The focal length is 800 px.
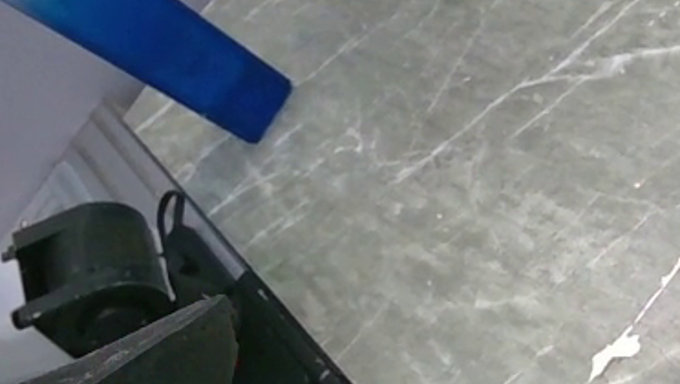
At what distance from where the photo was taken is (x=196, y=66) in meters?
0.591

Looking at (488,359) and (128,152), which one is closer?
(488,359)

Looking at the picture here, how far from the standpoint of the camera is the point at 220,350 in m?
0.149

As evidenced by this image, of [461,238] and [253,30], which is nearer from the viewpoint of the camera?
[461,238]

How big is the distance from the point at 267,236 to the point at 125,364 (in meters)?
0.488

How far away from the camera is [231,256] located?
614 mm

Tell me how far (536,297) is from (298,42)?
312mm

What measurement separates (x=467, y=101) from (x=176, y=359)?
42.8 cm

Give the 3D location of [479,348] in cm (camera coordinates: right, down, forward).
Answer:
(8.3, 9.3, 46.1)

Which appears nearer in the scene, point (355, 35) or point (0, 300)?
point (0, 300)

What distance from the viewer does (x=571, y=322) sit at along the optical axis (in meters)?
0.431

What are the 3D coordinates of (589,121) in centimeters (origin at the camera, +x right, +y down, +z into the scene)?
(15.2, -4.3, 46.9)

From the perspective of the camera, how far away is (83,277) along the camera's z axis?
0.474m

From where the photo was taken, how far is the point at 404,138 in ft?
1.823

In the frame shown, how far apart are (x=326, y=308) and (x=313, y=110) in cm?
16.0

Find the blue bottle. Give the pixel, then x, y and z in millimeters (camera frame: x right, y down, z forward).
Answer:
(94, 8), at (-150, -114, 537)

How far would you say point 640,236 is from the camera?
422 millimetres

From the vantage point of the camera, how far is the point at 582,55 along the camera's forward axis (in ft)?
1.609
